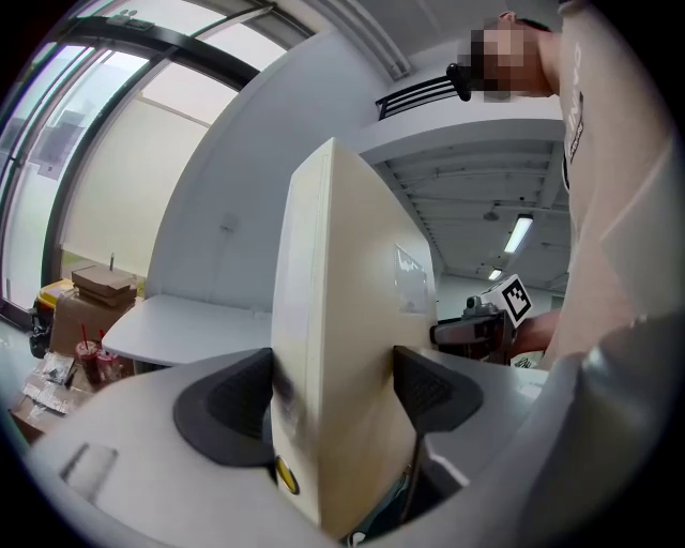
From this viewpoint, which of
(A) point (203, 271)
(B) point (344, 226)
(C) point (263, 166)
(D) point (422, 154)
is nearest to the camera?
(B) point (344, 226)

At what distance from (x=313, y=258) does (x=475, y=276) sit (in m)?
6.156

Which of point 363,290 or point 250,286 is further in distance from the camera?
point 250,286

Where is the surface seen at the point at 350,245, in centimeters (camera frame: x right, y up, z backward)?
(0.5, 1.3, -8.2)

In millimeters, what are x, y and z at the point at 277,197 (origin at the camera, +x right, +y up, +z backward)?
(-448, 522, -1035)

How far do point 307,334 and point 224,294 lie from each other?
3.490ft

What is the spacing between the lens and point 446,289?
4.939 metres

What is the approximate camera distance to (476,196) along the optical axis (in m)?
1.777

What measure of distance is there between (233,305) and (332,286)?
3.592 feet

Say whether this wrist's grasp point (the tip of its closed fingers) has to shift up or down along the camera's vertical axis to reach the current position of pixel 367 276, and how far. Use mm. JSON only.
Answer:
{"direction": "up", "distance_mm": 51}

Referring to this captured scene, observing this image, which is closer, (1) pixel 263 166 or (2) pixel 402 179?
(1) pixel 263 166

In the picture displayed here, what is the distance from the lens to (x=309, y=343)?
0.065 metres

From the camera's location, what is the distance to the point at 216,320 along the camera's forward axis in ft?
2.493

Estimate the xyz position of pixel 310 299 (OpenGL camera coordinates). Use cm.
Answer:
(-1.3, -1.2, -7.0)

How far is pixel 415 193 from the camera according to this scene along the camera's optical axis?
7.147ft

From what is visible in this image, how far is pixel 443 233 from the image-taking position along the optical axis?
3.112 m

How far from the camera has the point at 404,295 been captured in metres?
0.111

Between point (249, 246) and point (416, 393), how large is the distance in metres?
1.104

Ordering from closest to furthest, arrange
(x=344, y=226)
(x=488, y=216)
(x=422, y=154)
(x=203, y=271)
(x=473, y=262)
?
(x=344, y=226) < (x=203, y=271) < (x=422, y=154) < (x=488, y=216) < (x=473, y=262)

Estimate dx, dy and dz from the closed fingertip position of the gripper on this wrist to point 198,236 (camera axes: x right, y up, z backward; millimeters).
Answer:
(-806, 253, -609)

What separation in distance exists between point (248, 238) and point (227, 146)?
613mm

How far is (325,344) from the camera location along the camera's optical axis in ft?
0.204

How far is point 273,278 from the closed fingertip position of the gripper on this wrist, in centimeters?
109.6

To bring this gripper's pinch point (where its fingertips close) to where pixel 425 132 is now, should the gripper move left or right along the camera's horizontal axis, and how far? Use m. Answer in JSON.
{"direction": "right", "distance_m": 0.715}

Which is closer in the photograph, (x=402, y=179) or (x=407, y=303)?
(x=407, y=303)

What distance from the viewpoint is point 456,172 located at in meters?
1.553

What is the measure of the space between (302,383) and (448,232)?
380.1cm
